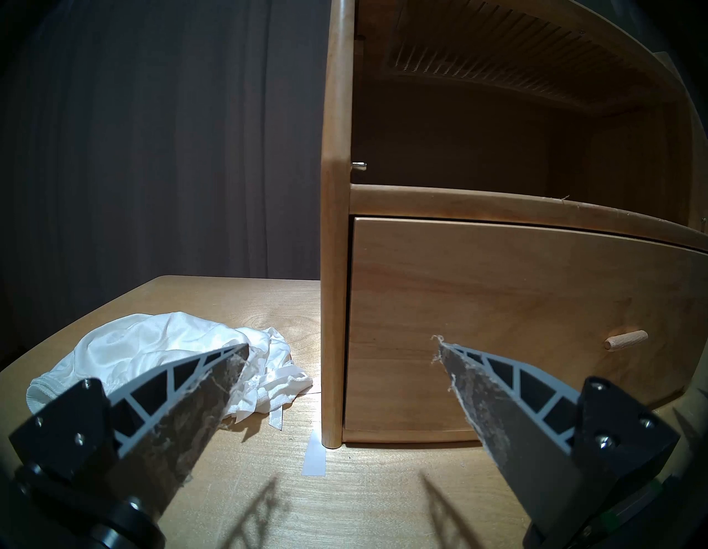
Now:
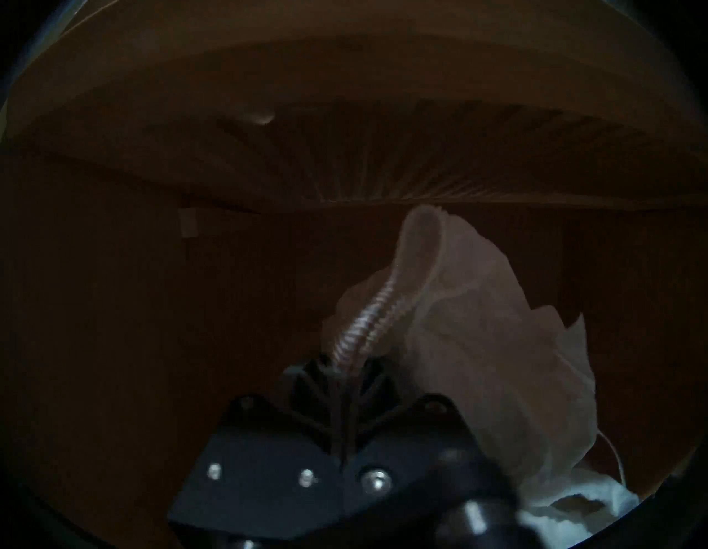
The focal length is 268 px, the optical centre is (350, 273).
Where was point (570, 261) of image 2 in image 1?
[556, 163]
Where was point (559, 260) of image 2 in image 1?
[548, 163]
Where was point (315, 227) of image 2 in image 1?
[373, 112]
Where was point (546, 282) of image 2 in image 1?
[538, 178]
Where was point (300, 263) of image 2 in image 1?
[358, 139]
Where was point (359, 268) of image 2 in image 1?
[403, 148]
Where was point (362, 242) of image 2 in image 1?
[406, 128]
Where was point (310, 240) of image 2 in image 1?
[367, 122]
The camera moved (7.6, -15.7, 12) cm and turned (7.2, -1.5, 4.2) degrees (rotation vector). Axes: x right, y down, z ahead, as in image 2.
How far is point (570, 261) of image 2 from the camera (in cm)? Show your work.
Match in image 1: (556, 163)
Lens distortion: too large to triangulate
Depth ≈ 33.2 cm
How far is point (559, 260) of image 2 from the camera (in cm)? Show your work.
Match in image 1: (548, 163)
Lens distortion: too large to triangulate
Depth ≈ 34.8 cm
